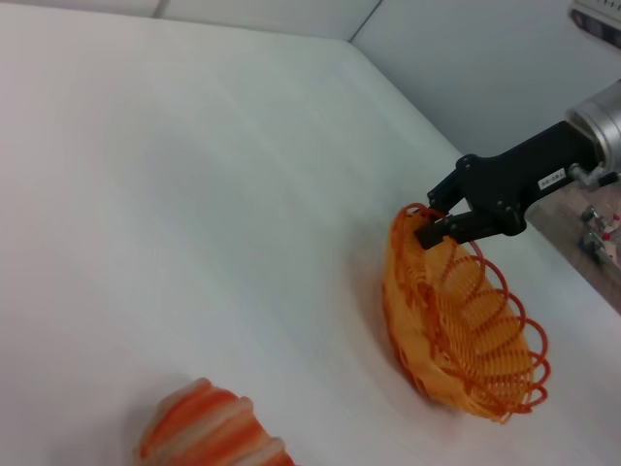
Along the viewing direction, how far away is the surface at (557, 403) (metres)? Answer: 0.493
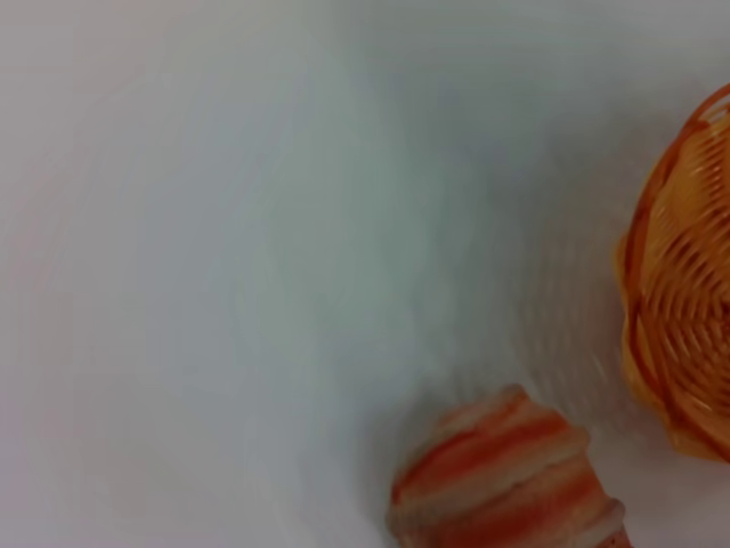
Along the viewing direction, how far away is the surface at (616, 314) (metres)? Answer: 0.241
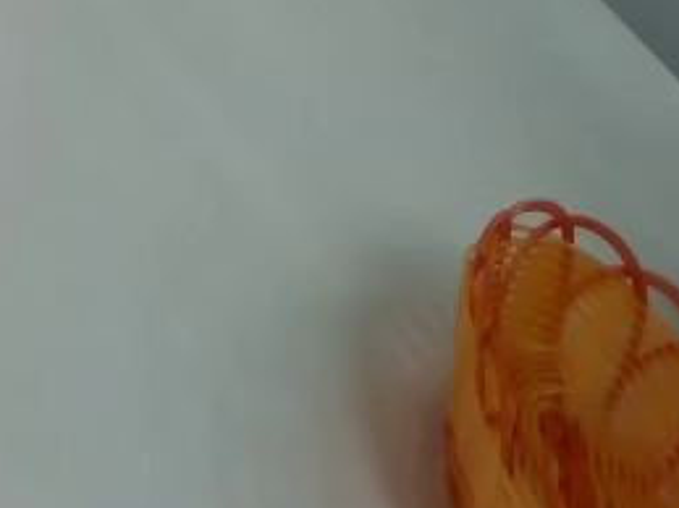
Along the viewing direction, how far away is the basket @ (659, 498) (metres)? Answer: 0.458
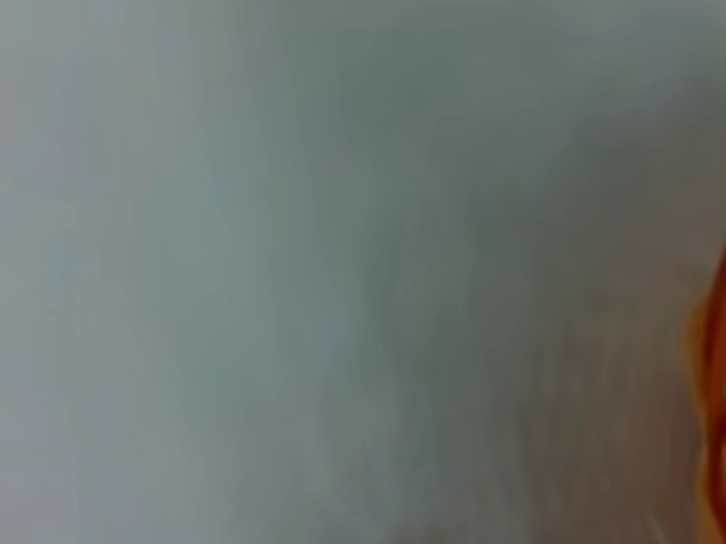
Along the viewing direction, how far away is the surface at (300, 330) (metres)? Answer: 0.252
